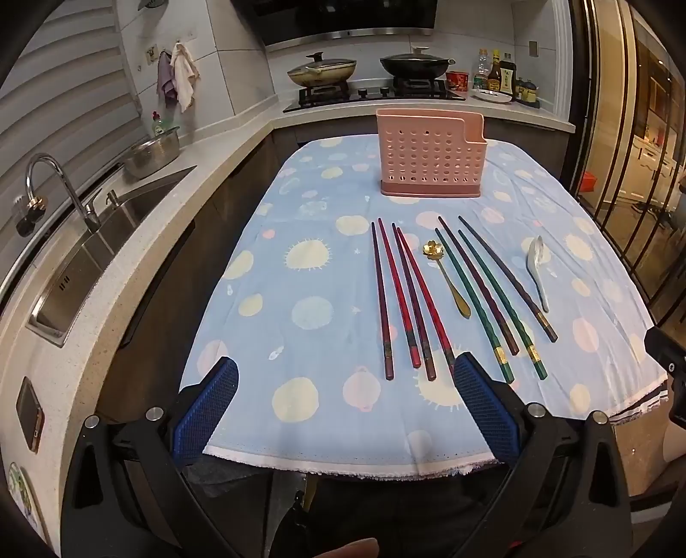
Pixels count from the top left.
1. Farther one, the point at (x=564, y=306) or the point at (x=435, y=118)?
the point at (x=435, y=118)
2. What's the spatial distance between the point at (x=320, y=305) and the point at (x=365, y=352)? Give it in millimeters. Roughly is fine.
80 millimeters
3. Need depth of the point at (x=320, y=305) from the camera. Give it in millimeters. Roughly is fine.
302 millimeters
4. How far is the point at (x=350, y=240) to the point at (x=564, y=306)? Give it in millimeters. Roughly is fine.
310 millimeters
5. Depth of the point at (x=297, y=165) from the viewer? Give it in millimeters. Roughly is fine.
594 millimeters
